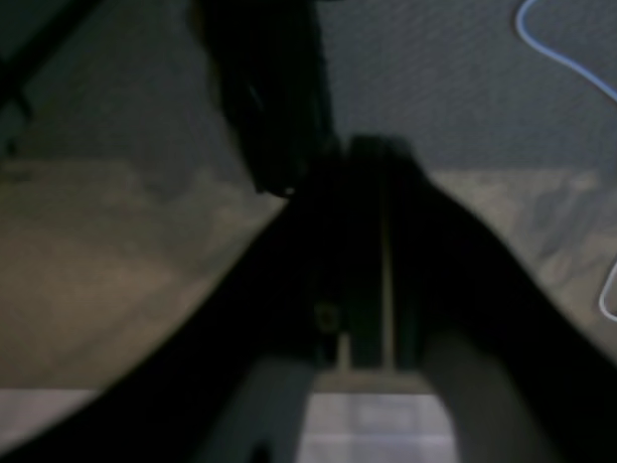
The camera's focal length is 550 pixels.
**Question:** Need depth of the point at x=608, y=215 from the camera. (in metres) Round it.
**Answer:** 0.63m from the camera.

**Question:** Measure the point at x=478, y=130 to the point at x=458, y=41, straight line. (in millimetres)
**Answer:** Estimated: 103mm.

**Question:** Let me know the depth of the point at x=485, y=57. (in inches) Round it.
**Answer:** Approximately 20in.

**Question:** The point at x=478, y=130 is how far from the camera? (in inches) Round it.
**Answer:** Depth: 22in.

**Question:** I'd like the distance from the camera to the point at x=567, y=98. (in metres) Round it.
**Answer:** Close to 0.53m.

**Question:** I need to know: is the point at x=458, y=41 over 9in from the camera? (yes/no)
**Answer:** Yes.

